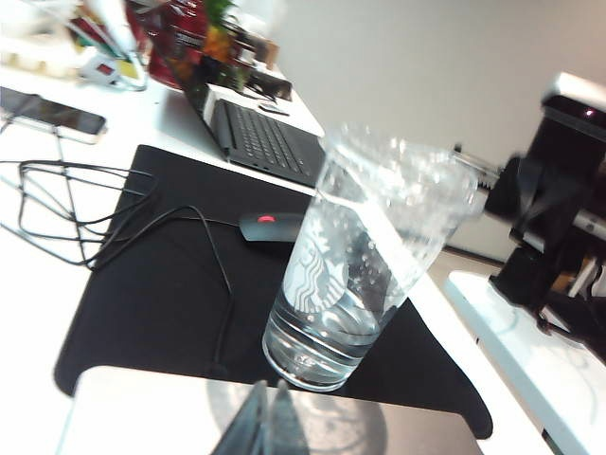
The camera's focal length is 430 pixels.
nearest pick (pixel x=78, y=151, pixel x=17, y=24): pixel x=78, y=151
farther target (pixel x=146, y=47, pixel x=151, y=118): pixel x=146, y=47
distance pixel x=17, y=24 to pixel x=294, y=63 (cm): 149.8
